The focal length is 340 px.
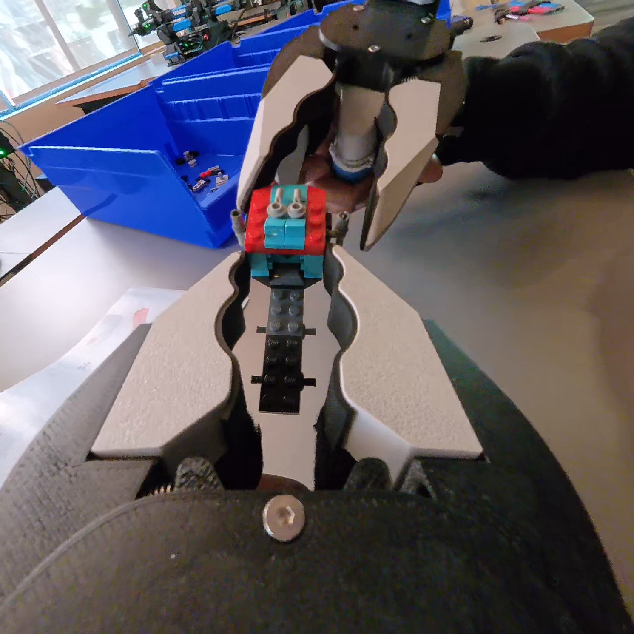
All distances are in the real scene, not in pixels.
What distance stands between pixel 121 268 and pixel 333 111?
0.26m

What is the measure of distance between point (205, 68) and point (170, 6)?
4233 mm

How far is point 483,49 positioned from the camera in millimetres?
633

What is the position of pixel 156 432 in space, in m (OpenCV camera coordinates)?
(-0.031, 0.022, 0.065)

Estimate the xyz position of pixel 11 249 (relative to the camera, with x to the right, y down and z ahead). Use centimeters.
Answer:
(-40.3, -9.0, 40.4)

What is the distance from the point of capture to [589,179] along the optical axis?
0.29m

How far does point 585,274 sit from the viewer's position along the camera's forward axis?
0.747ft

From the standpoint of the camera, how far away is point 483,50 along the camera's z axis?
0.63 m

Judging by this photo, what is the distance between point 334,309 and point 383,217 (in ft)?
0.19

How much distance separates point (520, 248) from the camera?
252 millimetres

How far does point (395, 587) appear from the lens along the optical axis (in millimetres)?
48

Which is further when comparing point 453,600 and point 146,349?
point 146,349

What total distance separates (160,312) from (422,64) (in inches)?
9.63

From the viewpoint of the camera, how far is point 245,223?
136 mm

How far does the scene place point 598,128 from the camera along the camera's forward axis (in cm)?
26.4

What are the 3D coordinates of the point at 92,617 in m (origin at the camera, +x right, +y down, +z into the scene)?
(-0.028, 0.036, 0.043)

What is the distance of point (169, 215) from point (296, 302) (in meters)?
0.23

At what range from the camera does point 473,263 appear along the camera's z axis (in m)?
0.25
